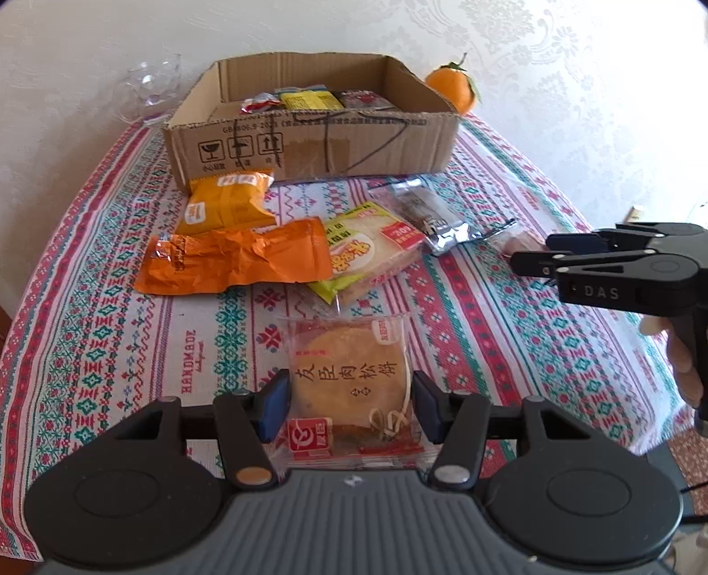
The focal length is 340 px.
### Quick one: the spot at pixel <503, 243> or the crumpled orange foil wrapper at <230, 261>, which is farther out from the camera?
The spot at pixel <503, 243>

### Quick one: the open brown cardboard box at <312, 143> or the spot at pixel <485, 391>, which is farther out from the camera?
The open brown cardboard box at <312, 143>

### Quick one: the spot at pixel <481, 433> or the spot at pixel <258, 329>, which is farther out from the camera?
The spot at pixel <258, 329>

